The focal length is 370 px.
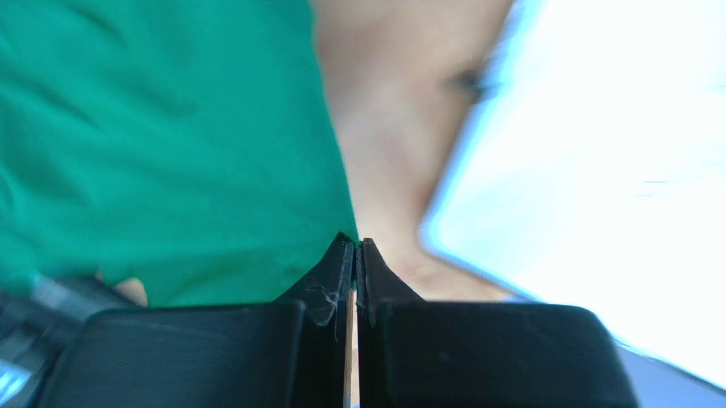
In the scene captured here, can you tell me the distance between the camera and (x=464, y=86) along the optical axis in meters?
0.307

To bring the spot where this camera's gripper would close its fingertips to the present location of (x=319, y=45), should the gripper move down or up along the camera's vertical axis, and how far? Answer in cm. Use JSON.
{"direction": "up", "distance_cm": 13.3}

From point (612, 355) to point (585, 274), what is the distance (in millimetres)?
317

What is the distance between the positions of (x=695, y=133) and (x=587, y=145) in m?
0.067

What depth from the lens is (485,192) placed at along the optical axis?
30.9cm

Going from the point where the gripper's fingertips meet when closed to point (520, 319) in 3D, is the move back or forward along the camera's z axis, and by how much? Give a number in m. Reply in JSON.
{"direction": "back", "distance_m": 0.116}

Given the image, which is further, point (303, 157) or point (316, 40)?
point (303, 157)

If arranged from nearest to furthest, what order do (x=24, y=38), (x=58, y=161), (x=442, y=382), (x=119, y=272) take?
1. (x=442, y=382)
2. (x=24, y=38)
3. (x=58, y=161)
4. (x=119, y=272)

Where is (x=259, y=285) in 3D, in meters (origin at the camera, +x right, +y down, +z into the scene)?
(-0.085, 0.071, 0.314)

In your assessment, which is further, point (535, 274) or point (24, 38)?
point (535, 274)

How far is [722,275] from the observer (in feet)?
0.899

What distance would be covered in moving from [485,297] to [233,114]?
334 mm

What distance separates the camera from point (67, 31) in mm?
240

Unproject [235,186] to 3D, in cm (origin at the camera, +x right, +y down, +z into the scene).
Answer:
(-9.7, -1.3, 28.8)

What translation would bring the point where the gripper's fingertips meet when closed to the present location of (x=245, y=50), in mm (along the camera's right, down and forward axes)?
(-78, -124, 105)

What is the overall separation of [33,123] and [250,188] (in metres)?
0.156

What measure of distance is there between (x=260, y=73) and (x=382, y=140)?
4.38 inches

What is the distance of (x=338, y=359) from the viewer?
62 mm

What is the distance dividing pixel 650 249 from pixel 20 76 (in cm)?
47.8

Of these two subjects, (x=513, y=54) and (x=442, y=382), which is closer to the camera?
(x=442, y=382)

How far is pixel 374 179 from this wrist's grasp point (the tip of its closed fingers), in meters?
0.181

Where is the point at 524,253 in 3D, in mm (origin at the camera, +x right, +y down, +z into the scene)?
(142, 43, 309)

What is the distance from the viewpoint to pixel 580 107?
10.61 inches

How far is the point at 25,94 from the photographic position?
252 mm

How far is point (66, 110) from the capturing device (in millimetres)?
258

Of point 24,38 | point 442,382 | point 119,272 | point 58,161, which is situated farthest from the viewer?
point 119,272

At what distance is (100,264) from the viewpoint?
0.988 feet
